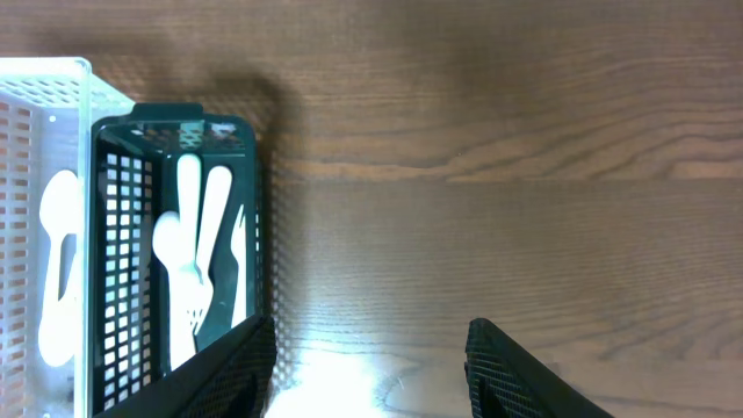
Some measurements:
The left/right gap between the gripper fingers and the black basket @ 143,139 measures 19.1 cm to the left.
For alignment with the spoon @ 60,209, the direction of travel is left.
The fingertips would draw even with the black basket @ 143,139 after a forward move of 23.8 cm.
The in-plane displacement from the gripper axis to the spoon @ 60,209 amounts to 29.9 cm to the left and 8.1 cm down.
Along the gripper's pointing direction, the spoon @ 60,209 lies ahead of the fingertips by 25.3 cm.
